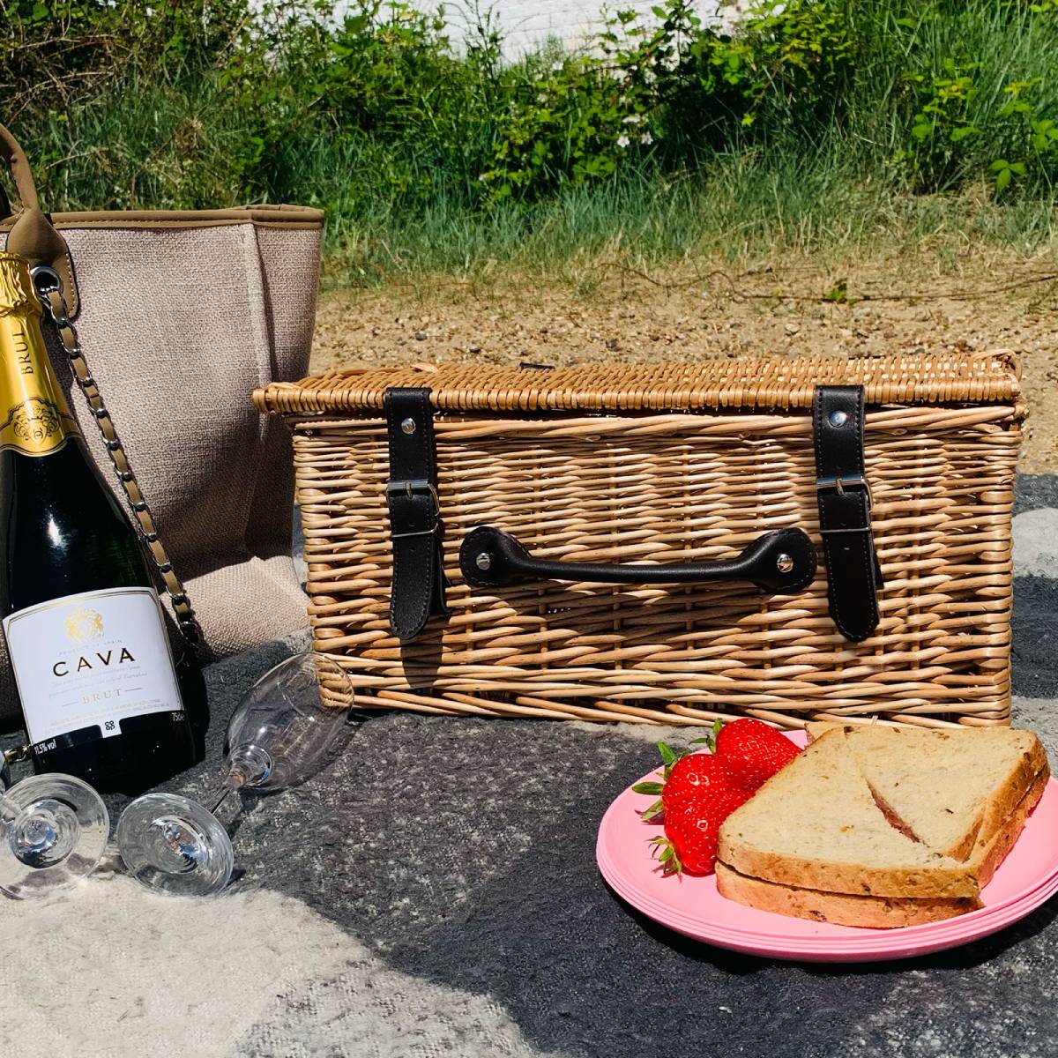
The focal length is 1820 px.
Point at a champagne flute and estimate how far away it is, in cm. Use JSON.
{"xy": [250, 761], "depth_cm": 86.6}
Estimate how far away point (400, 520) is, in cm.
93.6
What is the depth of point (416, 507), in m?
0.932
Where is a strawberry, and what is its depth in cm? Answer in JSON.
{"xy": [691, 808], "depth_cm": 76.1}
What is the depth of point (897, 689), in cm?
90.3
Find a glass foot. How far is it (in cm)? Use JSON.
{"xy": [175, 845], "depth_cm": 78.2}
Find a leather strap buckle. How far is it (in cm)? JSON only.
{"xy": [846, 511], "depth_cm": 87.3}
